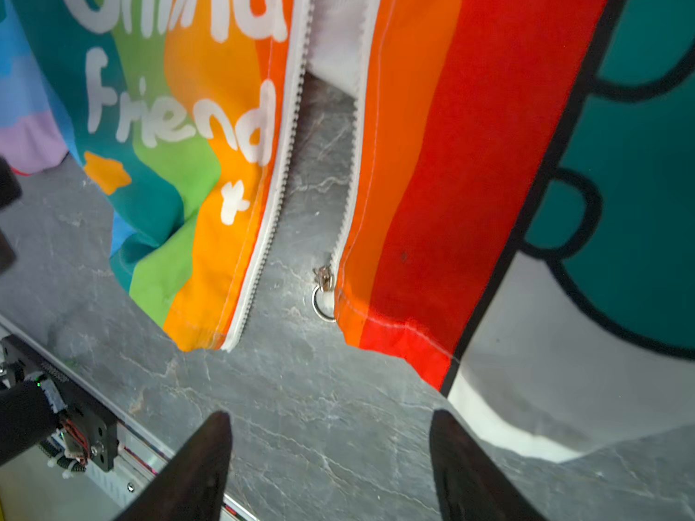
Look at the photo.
the surface at 259,209 camera range: 6 in
depth to the surface at 398,60: 4 in
more distant: the surface at 253,242 or the surface at 503,130: the surface at 253,242
